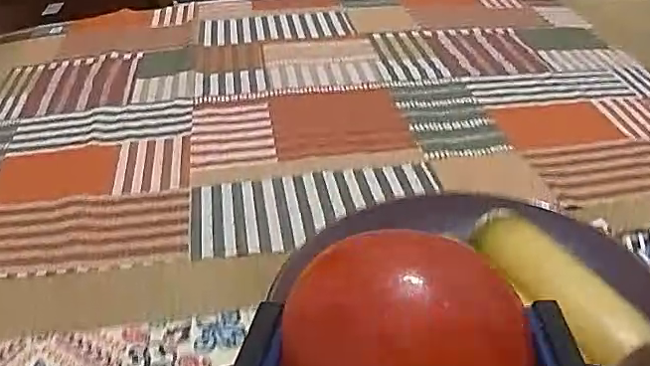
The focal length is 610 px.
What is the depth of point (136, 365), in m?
0.268
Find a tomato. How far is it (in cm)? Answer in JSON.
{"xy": [408, 362], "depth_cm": 9.4}
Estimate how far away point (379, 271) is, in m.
0.105
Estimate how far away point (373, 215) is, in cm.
34.1
